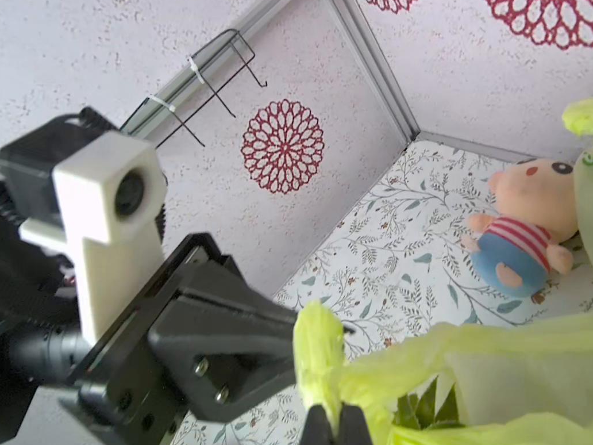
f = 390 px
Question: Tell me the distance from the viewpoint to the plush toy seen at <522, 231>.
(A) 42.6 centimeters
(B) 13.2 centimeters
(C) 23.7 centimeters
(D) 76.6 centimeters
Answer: (A) 42.6 centimeters

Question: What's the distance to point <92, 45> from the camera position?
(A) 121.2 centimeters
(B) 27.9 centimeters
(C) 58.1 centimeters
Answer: (C) 58.1 centimeters

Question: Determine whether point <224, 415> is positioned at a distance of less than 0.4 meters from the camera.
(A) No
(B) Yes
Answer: (B) Yes

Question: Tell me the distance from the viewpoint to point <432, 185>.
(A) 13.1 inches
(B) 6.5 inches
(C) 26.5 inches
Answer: (C) 26.5 inches

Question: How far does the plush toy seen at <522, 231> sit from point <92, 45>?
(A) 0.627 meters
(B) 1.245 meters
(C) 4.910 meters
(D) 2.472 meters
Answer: (A) 0.627 meters

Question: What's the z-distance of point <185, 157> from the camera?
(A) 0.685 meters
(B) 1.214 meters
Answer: (A) 0.685 meters

